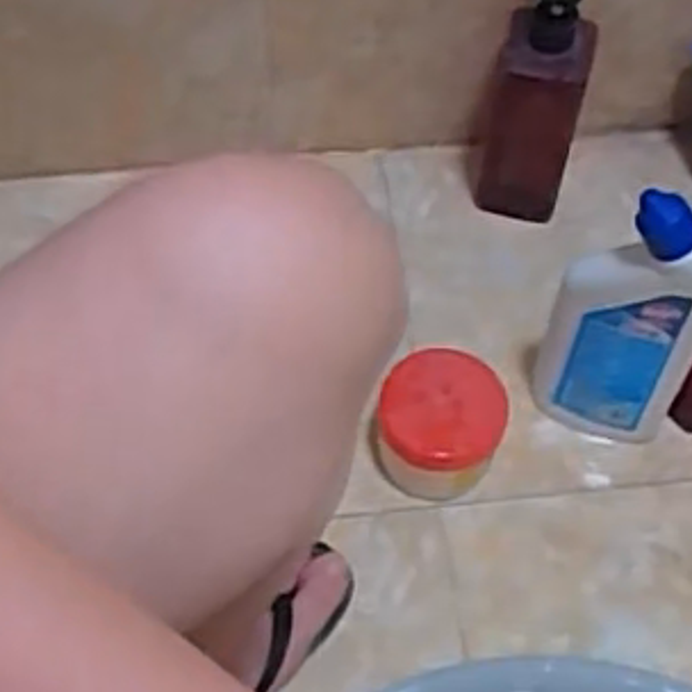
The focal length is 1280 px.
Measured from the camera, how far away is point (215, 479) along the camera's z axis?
376mm

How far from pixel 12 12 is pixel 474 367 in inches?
12.27

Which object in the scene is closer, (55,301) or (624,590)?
(55,301)

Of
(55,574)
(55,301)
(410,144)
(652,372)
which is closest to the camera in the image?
(55,574)

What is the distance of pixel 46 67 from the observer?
2.298 ft

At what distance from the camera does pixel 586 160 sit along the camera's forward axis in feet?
2.692

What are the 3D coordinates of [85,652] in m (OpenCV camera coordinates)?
(-0.066, 0.078, 0.331)

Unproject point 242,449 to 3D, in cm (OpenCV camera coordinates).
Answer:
(-3.0, 3.0, 37.6)

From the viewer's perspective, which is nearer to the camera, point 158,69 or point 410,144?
point 158,69

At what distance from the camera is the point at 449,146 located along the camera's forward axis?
816 mm

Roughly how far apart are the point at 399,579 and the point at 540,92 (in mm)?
287

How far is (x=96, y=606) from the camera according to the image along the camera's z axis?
33.5 cm

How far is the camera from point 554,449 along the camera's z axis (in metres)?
0.765

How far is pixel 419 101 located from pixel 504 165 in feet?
0.210

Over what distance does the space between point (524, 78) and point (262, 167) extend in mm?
355

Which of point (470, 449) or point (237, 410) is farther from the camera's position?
point (470, 449)

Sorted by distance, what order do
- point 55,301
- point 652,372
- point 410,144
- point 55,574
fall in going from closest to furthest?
1. point 55,574
2. point 55,301
3. point 652,372
4. point 410,144

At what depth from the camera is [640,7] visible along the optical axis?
0.734 meters

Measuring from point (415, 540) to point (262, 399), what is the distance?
386 mm

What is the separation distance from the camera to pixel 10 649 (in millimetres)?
326

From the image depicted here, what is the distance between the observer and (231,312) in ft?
1.179

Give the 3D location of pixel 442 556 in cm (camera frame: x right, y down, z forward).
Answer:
(5.6, 12.1, 74.0)

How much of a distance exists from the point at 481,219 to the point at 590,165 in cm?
8.2
